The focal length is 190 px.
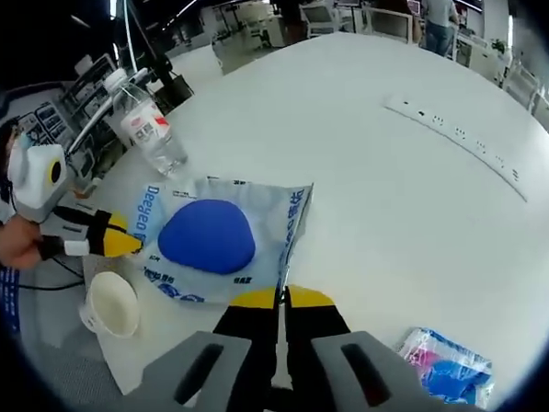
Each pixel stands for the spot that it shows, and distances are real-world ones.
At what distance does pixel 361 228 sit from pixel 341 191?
0.136 feet

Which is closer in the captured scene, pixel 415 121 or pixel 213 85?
pixel 415 121

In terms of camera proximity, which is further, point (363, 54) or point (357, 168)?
point (363, 54)

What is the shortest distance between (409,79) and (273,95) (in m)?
0.291

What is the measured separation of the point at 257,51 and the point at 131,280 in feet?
14.974

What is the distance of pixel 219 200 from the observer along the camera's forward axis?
7.52 inches

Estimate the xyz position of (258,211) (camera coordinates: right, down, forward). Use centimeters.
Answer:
(-1.4, 0.6, 18.0)

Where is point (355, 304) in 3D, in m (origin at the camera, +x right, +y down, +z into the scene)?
(0.060, 0.075, 0.123)

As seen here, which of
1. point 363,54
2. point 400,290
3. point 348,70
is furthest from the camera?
point 363,54

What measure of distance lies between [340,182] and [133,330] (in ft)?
0.934

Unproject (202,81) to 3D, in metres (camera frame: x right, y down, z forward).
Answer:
(-0.698, -1.199, 1.504)

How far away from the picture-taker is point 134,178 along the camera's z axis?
0.966 feet

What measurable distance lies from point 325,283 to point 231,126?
0.851 feet

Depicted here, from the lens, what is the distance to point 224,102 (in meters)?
0.345

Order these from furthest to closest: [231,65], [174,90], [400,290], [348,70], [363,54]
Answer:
[231,65] > [174,90] > [363,54] > [348,70] > [400,290]

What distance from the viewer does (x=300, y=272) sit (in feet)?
0.486

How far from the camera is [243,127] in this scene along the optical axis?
0.274m

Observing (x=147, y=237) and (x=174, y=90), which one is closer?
(x=147, y=237)

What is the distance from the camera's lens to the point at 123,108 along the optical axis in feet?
0.511

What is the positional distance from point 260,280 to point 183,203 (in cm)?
12.4

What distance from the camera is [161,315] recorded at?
5.94 inches

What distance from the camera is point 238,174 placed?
22.1 centimetres

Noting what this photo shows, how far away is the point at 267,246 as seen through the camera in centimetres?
16.1
